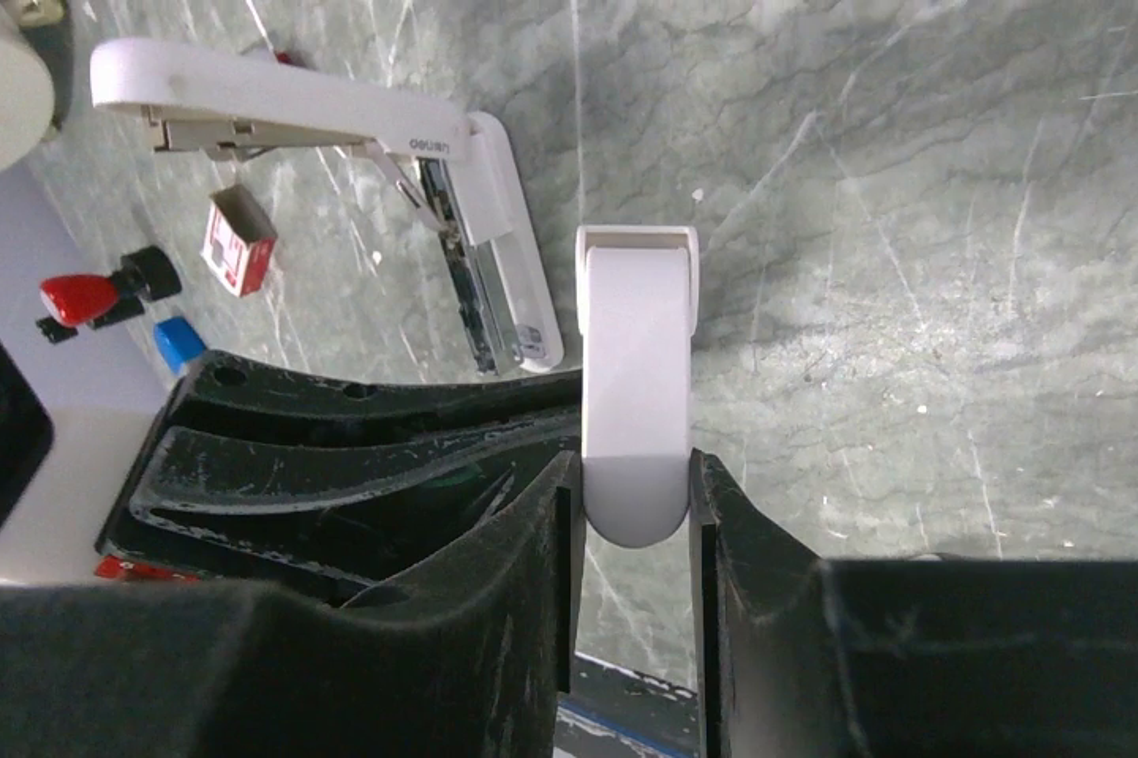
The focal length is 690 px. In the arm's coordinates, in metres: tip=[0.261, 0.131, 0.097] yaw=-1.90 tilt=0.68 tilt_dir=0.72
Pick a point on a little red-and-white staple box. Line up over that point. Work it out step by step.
Little red-and-white staple box: pixel (239, 237)
Where the gripper would land: (643, 461)
Gap right in the image ≈ -0.345 m
Gap up in the image ≈ -0.043 m, after correcting for the viewing angle (in raw pixels, the point is above the landing spot)
Image right, in the arm's axes = (cos(yaw), sin(yaw)) = (cos(-1.90), sin(-1.90)) = (-0.323, -0.946)
Image up, in the arm's axes = (-sin(yaw), cos(yaw)) = (0.946, -0.323)
Move = gap right · image right + gap up · image up = -0.345 · (-0.323, -0.946) + (-0.043) · (0.946, -0.323) = (0.071, 0.340) m
New position = tip + move = (0.261, 0.131) + (0.071, 0.340) = (0.332, 0.471) m
Length of the move = √(0.071² + 0.340²) = 0.347 m
Lined up before moving (within 0.02 m)? 0.347 ≥ 0.02, so no
